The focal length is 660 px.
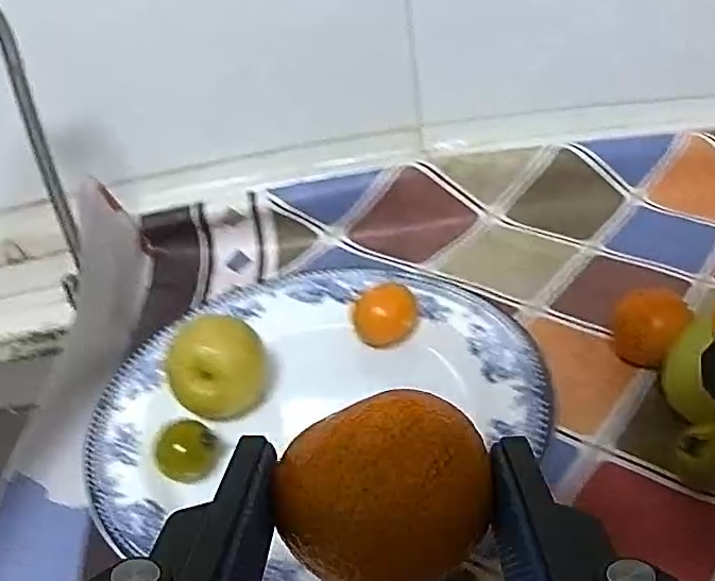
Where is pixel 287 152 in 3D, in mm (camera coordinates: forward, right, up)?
(437, -48, 94)

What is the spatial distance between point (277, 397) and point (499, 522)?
22.4 cm

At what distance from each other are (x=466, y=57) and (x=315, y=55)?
10.2 centimetres

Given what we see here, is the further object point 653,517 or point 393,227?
point 393,227

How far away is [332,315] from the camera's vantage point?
362mm

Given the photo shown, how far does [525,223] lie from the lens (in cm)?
43.2

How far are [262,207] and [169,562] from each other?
34.8 cm

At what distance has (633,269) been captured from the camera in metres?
0.372

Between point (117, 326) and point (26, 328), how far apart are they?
10.4 centimetres

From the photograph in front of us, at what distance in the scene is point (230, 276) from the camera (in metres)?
0.422

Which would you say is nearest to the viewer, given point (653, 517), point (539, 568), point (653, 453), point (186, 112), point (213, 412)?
point (539, 568)

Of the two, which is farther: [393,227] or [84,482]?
[393,227]

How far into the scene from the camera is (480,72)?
0.421 metres

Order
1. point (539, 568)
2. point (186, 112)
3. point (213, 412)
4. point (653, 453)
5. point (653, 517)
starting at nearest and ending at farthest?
1. point (539, 568)
2. point (653, 517)
3. point (653, 453)
4. point (213, 412)
5. point (186, 112)

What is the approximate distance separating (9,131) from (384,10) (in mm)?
268

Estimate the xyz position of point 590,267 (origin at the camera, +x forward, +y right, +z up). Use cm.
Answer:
(38.1, 14.2, 1.4)

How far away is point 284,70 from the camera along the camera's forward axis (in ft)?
1.330

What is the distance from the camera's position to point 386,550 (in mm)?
101

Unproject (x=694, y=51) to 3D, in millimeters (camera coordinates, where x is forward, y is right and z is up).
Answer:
(425, 254, 182)

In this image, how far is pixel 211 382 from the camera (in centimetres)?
28.7

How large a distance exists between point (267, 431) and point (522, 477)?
0.213 m

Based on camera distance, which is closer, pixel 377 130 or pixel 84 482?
pixel 84 482

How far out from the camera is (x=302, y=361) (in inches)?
13.32
